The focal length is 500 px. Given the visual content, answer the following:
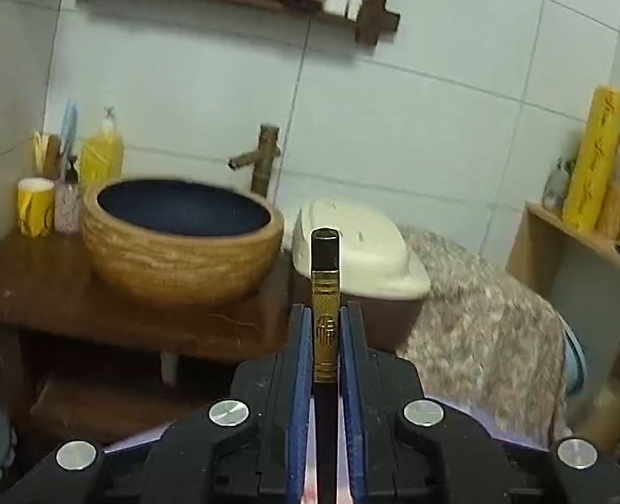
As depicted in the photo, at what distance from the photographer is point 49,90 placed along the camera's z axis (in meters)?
1.010

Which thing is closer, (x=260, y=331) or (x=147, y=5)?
(x=260, y=331)

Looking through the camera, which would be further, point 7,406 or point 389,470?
point 7,406

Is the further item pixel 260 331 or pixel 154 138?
pixel 154 138

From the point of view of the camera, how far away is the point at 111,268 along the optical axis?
78.3cm

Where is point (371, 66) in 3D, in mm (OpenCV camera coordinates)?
(144, -434, 1101)

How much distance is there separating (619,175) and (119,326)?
117.2cm

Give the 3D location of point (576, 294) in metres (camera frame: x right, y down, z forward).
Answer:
(0.769, 0.143, 1.293)

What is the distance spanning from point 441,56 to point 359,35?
22.1 centimetres

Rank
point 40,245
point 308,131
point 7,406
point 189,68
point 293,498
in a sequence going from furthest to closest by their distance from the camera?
point 308,131 → point 189,68 → point 40,245 → point 7,406 → point 293,498

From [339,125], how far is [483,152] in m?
0.397

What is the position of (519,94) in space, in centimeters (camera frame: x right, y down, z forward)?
(55.5, -40.5, 117.6)

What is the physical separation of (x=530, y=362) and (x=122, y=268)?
77.2 cm

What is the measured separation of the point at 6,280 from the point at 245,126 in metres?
0.632

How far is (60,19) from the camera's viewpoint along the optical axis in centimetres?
95.2

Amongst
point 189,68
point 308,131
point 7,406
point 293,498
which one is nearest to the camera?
point 293,498

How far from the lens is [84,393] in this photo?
37.17 inches

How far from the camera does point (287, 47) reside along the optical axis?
1059mm

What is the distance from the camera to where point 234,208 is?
3.358ft

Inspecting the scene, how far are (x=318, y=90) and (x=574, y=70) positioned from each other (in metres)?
0.731

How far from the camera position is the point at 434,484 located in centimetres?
6.7

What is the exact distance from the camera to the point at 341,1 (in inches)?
37.78

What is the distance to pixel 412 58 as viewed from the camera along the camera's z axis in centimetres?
110.7
